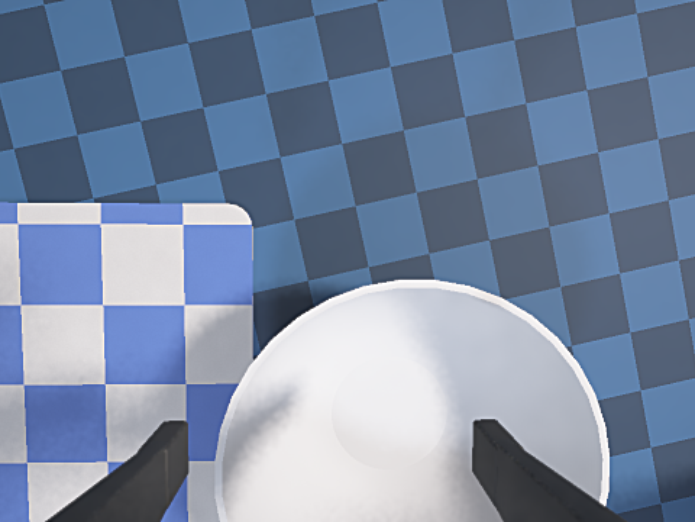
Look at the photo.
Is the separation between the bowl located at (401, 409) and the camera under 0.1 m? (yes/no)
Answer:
No.
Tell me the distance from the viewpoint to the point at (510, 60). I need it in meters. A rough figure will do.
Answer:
0.22
